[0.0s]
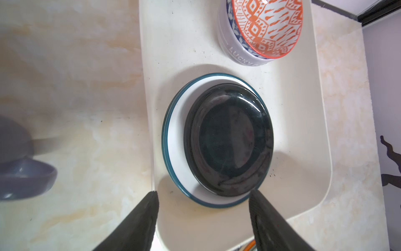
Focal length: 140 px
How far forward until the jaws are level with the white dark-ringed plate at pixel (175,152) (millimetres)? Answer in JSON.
{"answer_mm": 88}

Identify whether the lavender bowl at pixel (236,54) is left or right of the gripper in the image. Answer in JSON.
{"answer": "right"}

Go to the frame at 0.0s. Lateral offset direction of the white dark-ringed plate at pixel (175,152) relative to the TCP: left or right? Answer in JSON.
{"answer": "left"}

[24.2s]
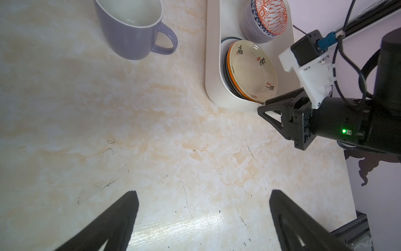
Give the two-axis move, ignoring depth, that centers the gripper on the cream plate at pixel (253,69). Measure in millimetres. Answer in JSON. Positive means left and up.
{"left_mm": -136, "up_mm": 35}

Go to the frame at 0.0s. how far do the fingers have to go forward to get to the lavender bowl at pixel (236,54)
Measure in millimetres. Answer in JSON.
{"answer_mm": 156}

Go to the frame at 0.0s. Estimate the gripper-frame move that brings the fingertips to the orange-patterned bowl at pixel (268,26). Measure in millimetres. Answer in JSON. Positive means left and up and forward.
{"left_mm": -115, "up_mm": 114, "forward_mm": 211}

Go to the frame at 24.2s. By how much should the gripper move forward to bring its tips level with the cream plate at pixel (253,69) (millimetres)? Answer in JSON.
{"answer_mm": 316}

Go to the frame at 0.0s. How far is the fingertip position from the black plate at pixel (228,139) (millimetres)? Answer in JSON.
{"answer_mm": 138}

